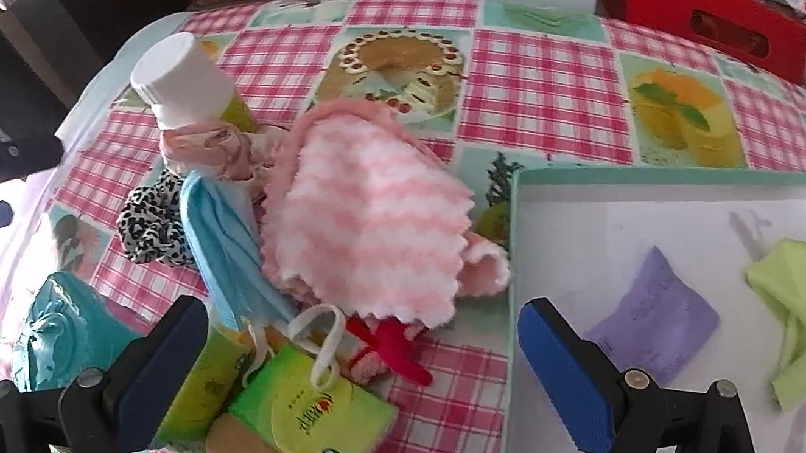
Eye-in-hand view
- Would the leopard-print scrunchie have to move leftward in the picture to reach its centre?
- no
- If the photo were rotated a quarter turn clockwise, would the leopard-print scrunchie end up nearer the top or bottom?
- top
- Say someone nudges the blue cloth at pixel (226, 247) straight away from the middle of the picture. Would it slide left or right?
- left
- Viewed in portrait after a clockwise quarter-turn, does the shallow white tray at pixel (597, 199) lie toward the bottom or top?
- bottom
